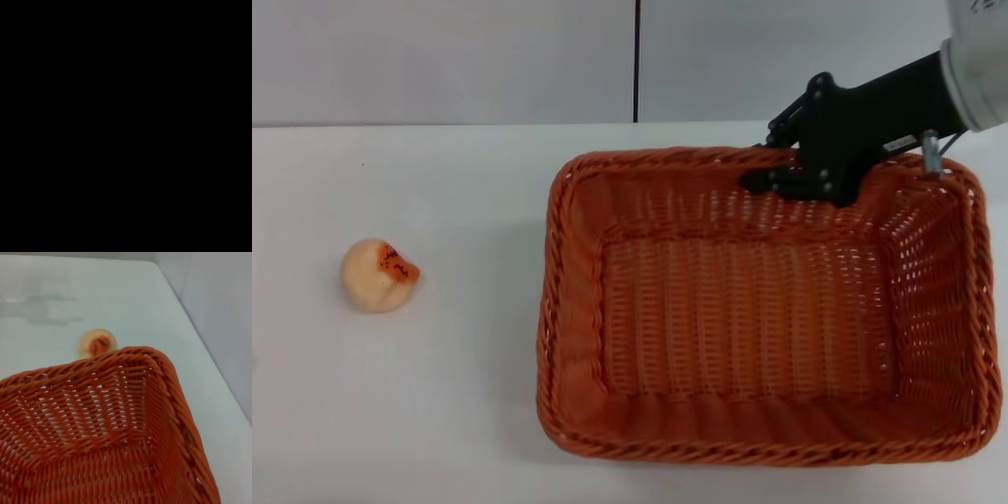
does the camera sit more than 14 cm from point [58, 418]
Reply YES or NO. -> YES
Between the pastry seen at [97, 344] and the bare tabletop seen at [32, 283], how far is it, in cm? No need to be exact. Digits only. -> 28
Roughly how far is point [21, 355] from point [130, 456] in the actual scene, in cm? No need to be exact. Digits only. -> 22
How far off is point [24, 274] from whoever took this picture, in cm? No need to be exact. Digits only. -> 63
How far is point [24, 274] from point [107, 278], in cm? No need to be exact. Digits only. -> 16
